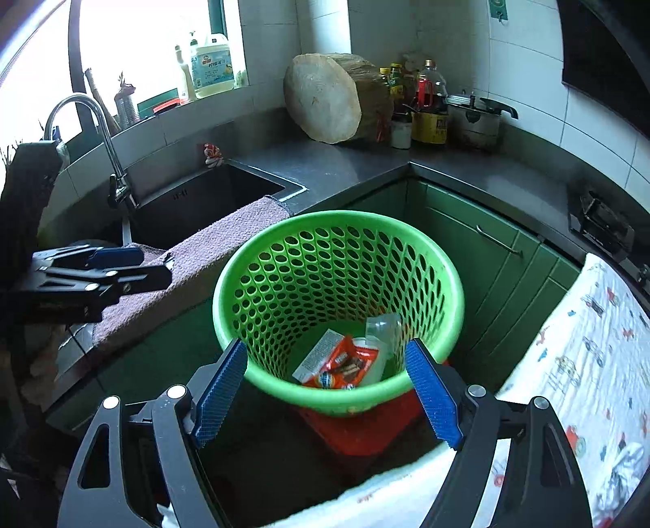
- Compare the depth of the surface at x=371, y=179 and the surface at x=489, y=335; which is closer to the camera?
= surface at x=371, y=179
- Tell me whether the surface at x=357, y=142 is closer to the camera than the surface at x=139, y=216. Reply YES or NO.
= NO
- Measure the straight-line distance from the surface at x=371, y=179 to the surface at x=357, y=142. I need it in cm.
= 28.4
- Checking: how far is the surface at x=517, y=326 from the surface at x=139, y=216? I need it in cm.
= 110.7
